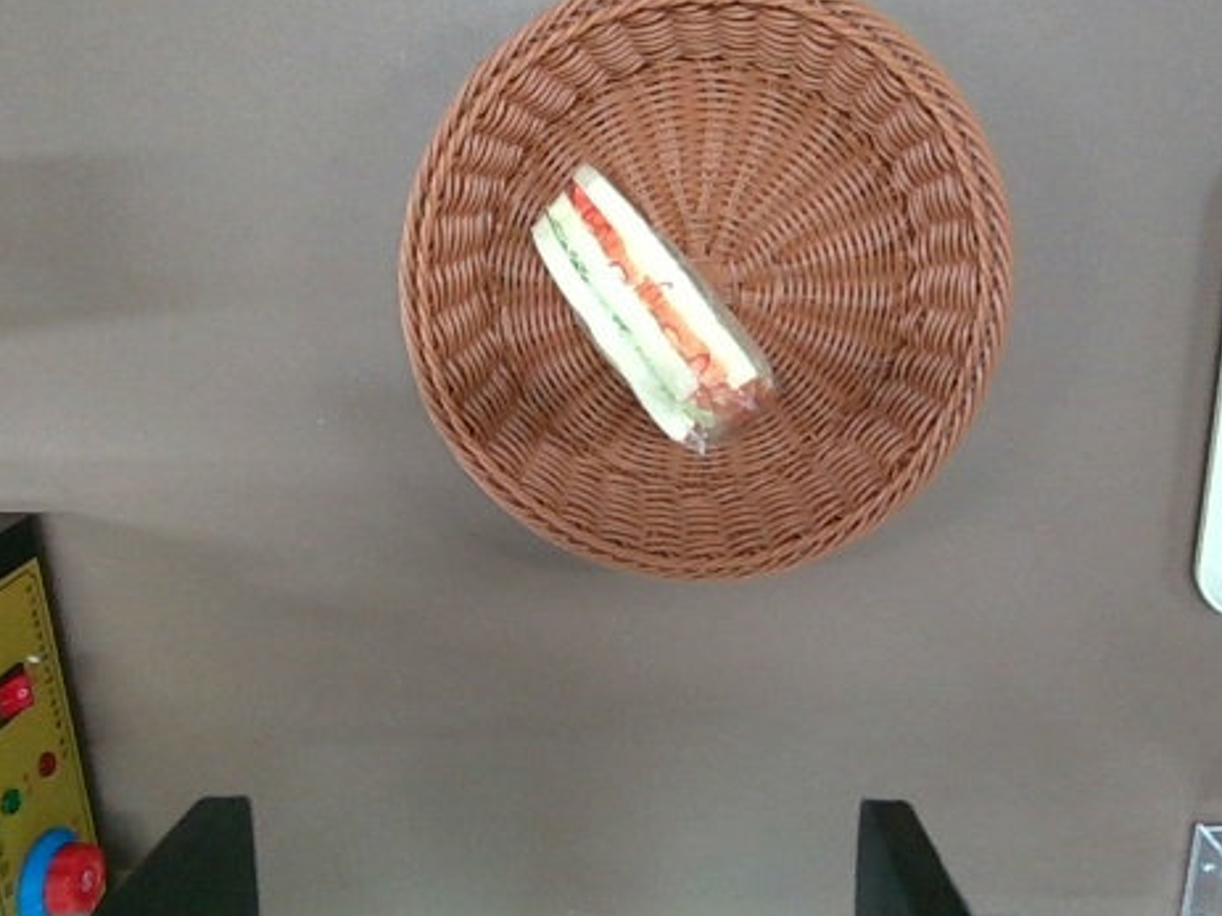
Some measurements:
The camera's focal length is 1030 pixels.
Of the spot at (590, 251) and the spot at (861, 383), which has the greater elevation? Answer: spot at (590, 251)
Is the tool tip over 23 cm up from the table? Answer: yes
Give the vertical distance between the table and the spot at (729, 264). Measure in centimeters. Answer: 1.6
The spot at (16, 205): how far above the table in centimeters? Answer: 0.0
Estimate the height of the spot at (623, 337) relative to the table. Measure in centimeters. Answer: 9.7
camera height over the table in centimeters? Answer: 55.0
